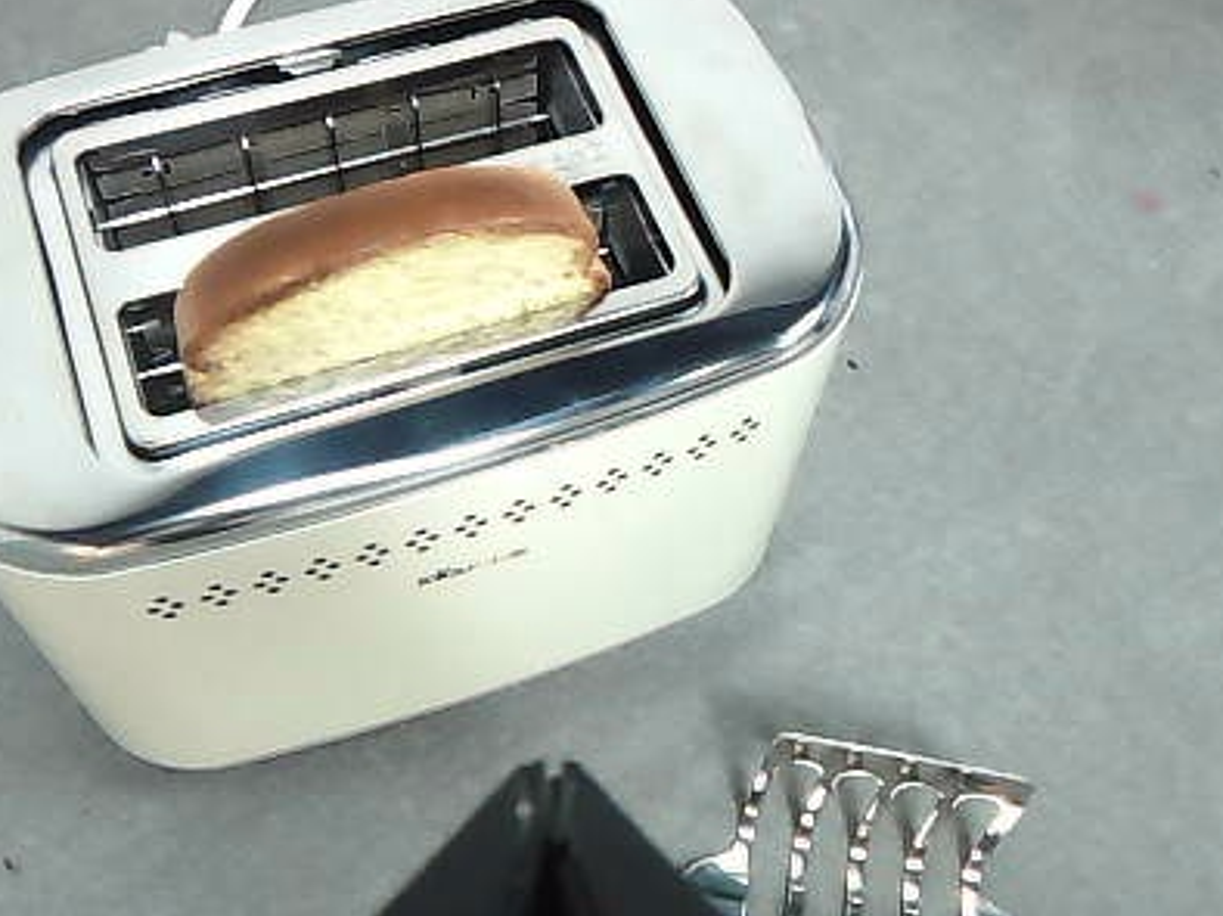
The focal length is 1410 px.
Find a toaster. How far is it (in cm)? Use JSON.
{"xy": [327, 560], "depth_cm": 35.3}
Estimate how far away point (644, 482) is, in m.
0.380
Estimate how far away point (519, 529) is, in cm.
37.5
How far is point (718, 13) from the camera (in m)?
0.404
